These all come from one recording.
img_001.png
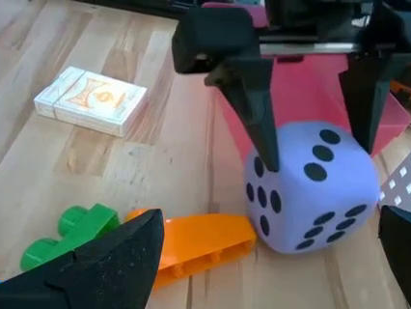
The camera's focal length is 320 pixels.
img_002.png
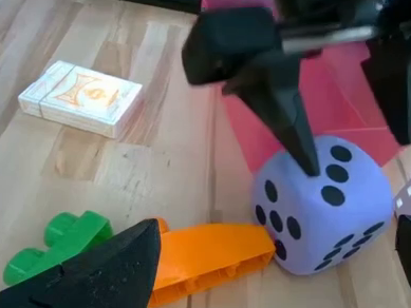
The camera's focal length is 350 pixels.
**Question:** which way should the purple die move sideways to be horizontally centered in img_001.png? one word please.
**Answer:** Left

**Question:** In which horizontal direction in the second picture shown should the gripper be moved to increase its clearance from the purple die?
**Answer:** Left

